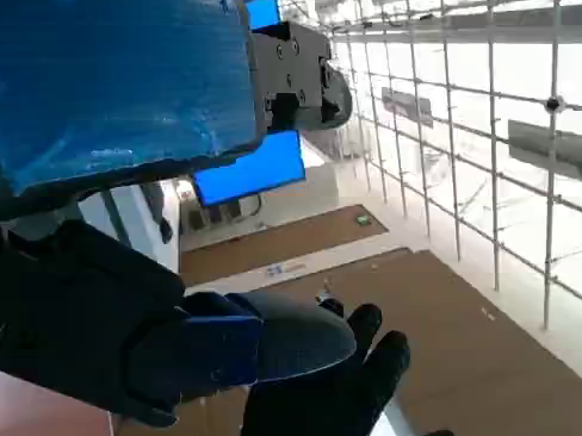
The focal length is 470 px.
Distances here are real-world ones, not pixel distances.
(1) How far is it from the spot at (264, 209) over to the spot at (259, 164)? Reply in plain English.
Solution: From the spot at (264, 209) to the spot at (259, 164) it is 3.95m.
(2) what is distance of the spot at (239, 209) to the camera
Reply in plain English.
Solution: The distance from the camera to the spot at (239, 209) comes out to 5.43m.
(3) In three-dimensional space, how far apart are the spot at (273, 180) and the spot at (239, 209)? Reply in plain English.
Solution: The distance separating the spot at (273, 180) and the spot at (239, 209) is roughly 3.95m.
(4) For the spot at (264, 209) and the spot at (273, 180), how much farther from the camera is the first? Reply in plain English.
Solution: Along the optical axis, the spot at (264, 209) is offset behind the spot at (273, 180) by 3.91m.
